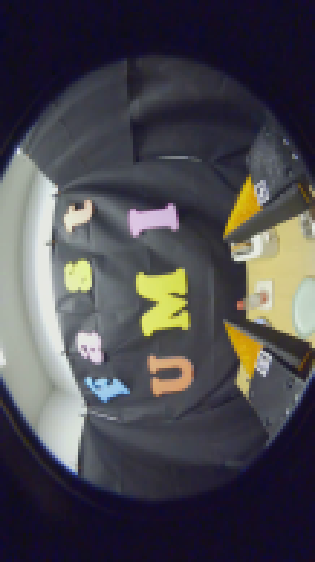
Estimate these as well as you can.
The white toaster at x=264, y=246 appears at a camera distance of 34.7 centimetres.
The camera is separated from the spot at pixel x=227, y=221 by 77.9 centimetres.
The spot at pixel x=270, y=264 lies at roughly 45.8 centimetres from the camera.
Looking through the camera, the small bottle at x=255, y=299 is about 44.1 centimetres away.
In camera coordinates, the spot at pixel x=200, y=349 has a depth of 79.4 centimetres.
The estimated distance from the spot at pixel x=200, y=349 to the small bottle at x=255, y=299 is 50.9 centimetres.
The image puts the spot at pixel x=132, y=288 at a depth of 82.0 centimetres.
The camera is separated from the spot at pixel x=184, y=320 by 80.3 centimetres.
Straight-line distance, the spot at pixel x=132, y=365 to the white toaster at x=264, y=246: 98.8 centimetres.
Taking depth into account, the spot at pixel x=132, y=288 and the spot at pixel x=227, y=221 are 77.3 centimetres apart.
